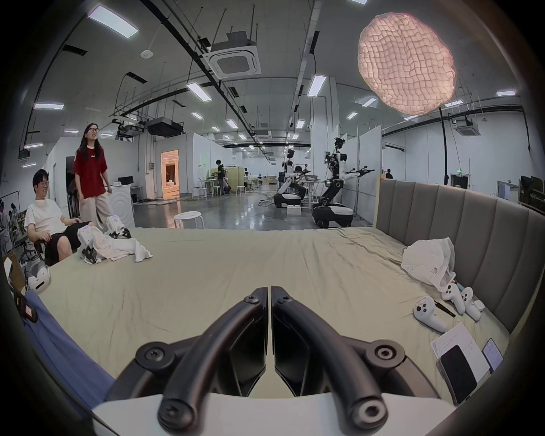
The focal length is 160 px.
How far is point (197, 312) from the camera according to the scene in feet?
1.136

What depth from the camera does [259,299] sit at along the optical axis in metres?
0.081

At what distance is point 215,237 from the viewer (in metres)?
0.884

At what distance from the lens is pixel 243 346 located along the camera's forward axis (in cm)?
6.2

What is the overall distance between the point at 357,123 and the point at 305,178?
15.694ft

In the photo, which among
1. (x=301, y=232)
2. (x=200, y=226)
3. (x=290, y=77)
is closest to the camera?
(x=301, y=232)

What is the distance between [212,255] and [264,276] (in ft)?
0.907

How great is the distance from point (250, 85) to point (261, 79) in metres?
0.565

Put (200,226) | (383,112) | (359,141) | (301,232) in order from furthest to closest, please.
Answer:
(383,112), (359,141), (200,226), (301,232)

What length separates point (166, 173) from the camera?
20.594 ft

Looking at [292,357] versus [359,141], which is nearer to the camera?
[292,357]

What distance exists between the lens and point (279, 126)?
22.714 ft

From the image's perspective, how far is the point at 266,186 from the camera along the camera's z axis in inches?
266.06

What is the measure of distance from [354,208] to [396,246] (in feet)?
9.460

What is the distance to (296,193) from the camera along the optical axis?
15.343 ft

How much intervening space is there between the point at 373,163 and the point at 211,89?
5739 millimetres

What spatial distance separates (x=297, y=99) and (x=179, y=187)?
626.8 cm

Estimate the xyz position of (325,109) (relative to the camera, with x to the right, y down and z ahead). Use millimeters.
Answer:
(1960, -4097, 4966)

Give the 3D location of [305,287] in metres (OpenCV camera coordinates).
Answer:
(0.103, 0.215, 0.469)

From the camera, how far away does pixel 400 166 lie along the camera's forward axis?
6177 mm

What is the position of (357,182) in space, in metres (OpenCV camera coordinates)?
(1.842, -0.790, 3.168)

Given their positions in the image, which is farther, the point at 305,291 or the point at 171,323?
the point at 305,291

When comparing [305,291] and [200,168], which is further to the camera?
[200,168]
